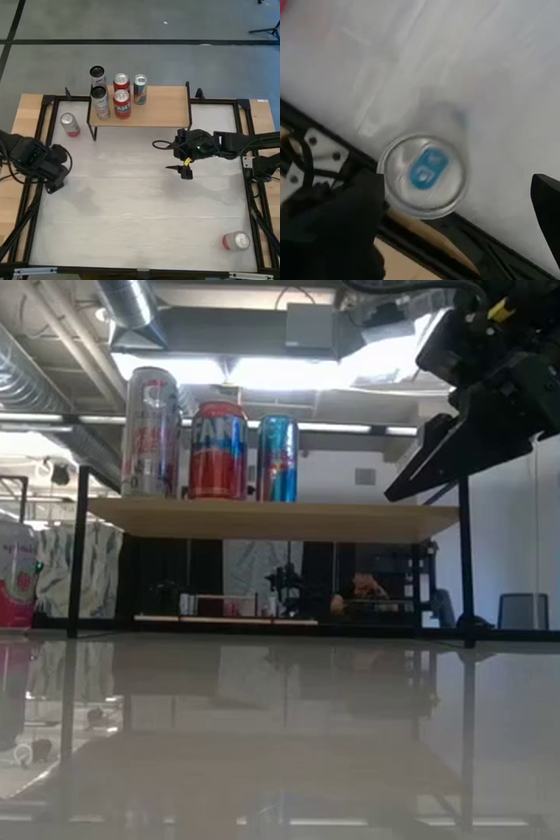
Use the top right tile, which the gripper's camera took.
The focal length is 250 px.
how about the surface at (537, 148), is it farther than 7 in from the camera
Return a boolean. True
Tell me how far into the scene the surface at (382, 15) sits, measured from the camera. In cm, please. 25.0 cm.
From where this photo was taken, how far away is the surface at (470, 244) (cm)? 27.5 cm.
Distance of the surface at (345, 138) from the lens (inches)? 11.4 in.
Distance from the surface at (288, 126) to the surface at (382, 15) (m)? 0.156 m.
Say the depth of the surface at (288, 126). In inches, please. 11.1 in.
